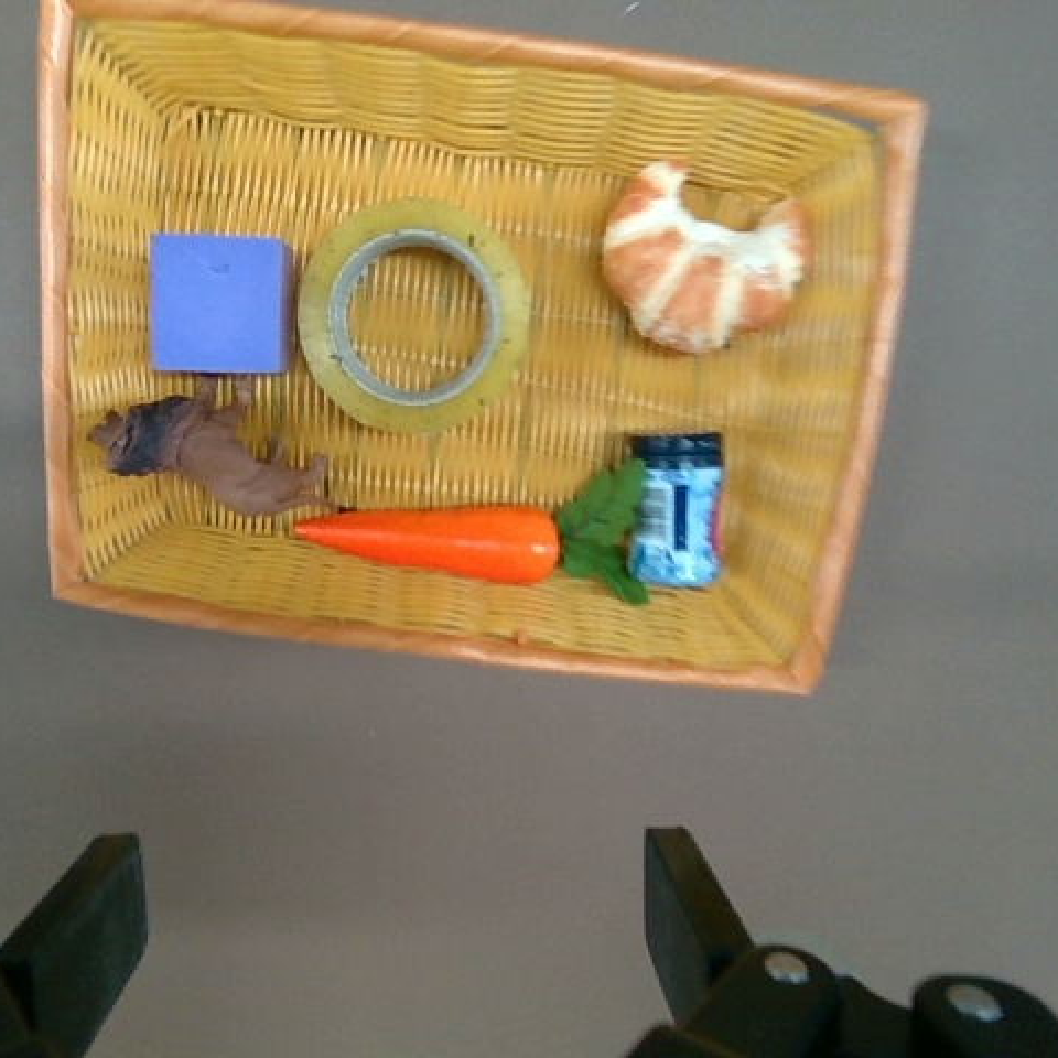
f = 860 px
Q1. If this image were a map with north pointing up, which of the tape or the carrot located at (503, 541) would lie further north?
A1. the tape

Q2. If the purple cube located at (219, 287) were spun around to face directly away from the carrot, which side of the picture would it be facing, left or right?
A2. left

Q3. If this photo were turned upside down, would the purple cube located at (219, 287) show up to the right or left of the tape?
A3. right

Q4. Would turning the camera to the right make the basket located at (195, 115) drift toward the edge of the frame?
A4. yes

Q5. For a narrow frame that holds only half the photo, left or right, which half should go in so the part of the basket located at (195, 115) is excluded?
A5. right

